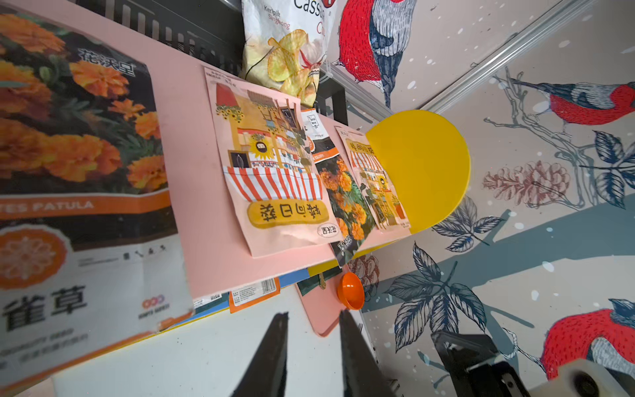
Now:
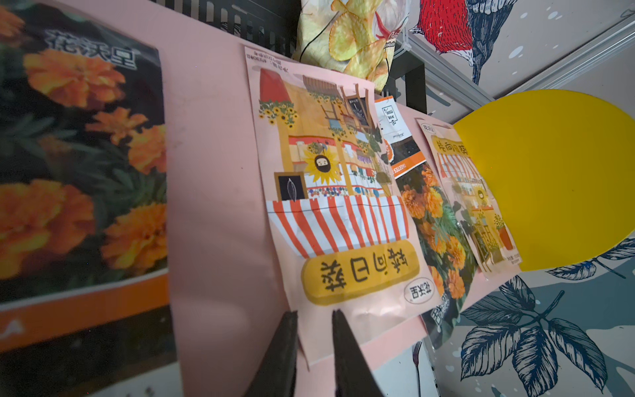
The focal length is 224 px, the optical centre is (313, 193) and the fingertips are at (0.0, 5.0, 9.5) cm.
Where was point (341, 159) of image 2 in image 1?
[274, 145]
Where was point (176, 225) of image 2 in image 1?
[168, 170]
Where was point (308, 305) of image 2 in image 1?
[252, 227]
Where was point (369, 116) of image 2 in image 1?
[297, 121]
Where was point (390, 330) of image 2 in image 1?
[306, 247]
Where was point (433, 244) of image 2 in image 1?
[342, 206]
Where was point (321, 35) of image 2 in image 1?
[262, 62]
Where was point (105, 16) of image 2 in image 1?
[111, 41]
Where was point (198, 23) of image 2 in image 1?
[168, 48]
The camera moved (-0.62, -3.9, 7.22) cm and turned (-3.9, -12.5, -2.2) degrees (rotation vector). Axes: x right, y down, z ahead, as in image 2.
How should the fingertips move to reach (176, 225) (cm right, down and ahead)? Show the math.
In image 1: (168, 170)
Lens distortion: small
Corrected for the turn = (168, 170) rotated by (3.9, 12.5, 2.2) degrees = (230, 153)
Parallax in y = 153 - 225 = -72 px
Pixels from centre = 153 - 193 = -40 px
Depth = (focal length · move down - pixels from centre · move ahead) / parallax = (224 · (-3.9) - (-40) · 7.22) / (-72) = (-873.6 - (-288.8)) / (-72) = -584.8 / (-72) = 8.1 cm
Right of the camera = (x - centre x) · depth / focal length = (176 - 313) · 8.1 / 224 = -5.0 cm
Down from the camera = (y - centre y) · depth / focal length = (225 - 193) · 8.1 / 224 = 1.2 cm
From the fingertips = (right, down, depth) - fingertips = (-5.0, 1.2, 8.1) - (0.0, 5.0, 9.5) = (-5.0, -3.8, -1.4) cm
Between the fingers? no
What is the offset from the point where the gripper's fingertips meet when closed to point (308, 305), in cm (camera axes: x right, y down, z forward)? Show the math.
In image 1: (252, 227)
Lens distortion: small
Corrected for the turn = (252, 227) rotated by (3.9, 12.5, 2.2) degrees = (302, 209)
Parallax in y = 209 - 305 = -96 px
Pixels from centre = 209 - 193 = 16 px
Depth = (focal length · move down - pixels from centre · move ahead) / parallax = (224 · (-3.9) - 16 · 7.22) / (-96) = (-873.6 - 115.52) / (-96) = -989.12 / (-96) = 10.3 cm
Right of the camera ≈ -0.2 cm
Down from the camera ≈ 4.8 cm
From the fingertips = (right, down, depth) - fingertips = (-0.2, 4.8, 10.3) - (0.0, 5.0, 9.5) = (-0.2, -0.2, 0.8) cm
Between the fingers? maybe
